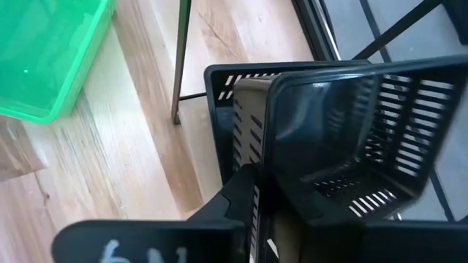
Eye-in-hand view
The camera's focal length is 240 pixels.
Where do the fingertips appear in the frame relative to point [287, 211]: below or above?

In the frame, the fingertips are above point [287, 211].

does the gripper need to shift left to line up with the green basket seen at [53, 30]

Yep.

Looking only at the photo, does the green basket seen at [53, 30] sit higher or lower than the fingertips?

The green basket seen at [53, 30] is higher in the photo.

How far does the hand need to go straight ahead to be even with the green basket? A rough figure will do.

144 mm or so.

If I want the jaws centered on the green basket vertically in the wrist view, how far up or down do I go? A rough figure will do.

Offset is 68 mm up.

